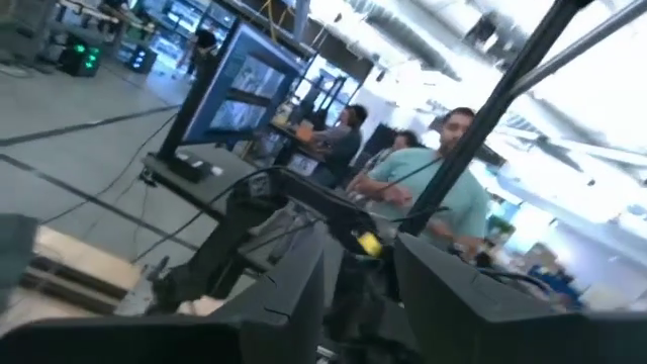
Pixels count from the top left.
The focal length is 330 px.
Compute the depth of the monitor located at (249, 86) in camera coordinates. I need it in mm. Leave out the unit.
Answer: 1190
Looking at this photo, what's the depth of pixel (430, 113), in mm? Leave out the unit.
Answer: 4861
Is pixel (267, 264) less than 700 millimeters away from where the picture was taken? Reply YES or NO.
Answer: NO
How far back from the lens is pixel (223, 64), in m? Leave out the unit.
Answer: 0.948
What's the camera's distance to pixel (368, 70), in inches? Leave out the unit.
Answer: 195.7
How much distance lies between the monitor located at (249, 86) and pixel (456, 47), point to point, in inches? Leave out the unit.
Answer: 152.5
